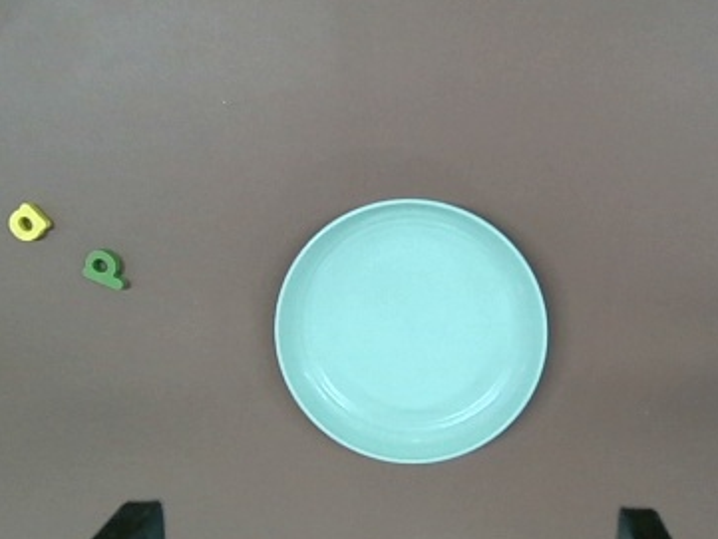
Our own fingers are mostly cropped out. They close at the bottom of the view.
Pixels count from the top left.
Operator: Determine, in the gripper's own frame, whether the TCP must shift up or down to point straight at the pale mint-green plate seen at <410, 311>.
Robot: down
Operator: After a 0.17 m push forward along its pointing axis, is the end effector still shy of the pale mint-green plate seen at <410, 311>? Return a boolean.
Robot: true
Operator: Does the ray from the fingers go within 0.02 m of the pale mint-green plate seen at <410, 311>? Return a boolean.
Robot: false
